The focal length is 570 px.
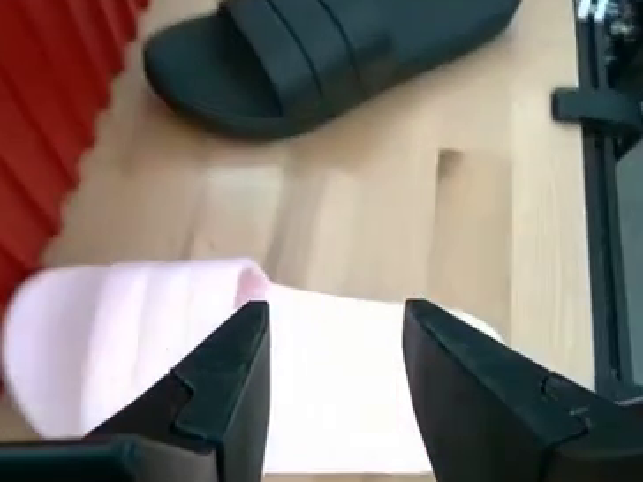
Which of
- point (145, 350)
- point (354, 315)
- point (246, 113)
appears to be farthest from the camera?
point (246, 113)

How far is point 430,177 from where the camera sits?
1.234ft

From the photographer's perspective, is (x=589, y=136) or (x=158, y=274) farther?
(x=589, y=136)

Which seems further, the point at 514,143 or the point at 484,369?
the point at 514,143

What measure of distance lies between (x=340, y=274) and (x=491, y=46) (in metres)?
0.221

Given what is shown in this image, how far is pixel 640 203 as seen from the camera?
1366 mm

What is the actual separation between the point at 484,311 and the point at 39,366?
0.782 ft

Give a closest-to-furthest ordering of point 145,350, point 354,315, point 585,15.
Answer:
1. point 145,350
2. point 354,315
3. point 585,15

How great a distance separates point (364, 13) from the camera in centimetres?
33.5

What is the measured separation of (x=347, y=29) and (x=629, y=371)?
0.799 feet

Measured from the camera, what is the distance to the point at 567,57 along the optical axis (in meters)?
0.430

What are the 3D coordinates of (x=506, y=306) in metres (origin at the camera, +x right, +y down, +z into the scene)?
(0.106, 0.037, 0.339)

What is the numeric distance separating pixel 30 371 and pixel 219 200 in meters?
0.146

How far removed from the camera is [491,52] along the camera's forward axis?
0.426m

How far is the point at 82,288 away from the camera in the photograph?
27.5 centimetres

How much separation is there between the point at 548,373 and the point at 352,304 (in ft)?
0.717

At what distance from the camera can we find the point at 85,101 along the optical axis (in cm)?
33.7

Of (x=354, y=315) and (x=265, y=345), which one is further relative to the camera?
(x=354, y=315)

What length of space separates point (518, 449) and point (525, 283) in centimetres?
29.6

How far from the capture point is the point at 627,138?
0.389 meters

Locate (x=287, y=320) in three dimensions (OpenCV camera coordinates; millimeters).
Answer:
(-18, 39, 286)

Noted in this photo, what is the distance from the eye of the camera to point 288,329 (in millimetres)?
284

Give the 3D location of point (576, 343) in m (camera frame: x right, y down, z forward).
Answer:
(0.142, 0.057, 0.331)
